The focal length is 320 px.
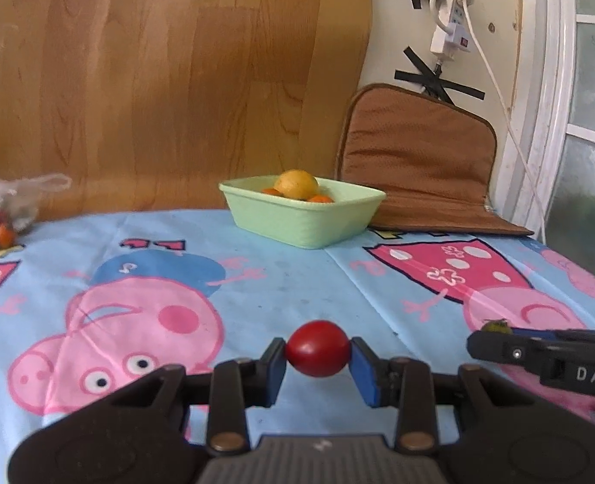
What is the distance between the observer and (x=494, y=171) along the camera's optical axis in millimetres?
648

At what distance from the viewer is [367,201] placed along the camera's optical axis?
365mm

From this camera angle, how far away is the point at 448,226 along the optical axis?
1.421 ft

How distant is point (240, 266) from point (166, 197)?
255 mm

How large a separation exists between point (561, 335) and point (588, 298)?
25.1cm

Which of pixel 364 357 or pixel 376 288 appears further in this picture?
pixel 376 288

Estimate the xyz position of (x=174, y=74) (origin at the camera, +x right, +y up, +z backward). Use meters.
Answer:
(-0.186, 0.251, -0.408)

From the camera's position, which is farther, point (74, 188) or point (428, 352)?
point (74, 188)

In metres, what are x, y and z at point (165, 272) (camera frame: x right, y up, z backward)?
(-0.121, -0.025, -0.275)

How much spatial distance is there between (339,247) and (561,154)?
56.1cm

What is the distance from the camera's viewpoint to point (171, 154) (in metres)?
0.47

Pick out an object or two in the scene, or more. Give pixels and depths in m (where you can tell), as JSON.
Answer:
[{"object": "clear plastic bag", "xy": [0, 210]}, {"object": "pale green bowl", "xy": [306, 227], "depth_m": 0.328}, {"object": "yellow-orange fruit", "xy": [296, 182], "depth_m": 0.437}, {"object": "brown cushion", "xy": [418, 160], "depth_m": 0.562}, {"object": "small red tomato", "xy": [317, 348], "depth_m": 0.134}]

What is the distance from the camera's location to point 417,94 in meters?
0.52

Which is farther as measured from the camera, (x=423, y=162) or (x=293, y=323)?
(x=423, y=162)

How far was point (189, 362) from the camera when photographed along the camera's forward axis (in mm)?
177

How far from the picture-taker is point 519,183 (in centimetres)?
62.3

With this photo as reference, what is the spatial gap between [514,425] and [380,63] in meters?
0.57

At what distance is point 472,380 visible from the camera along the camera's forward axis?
3.06 inches
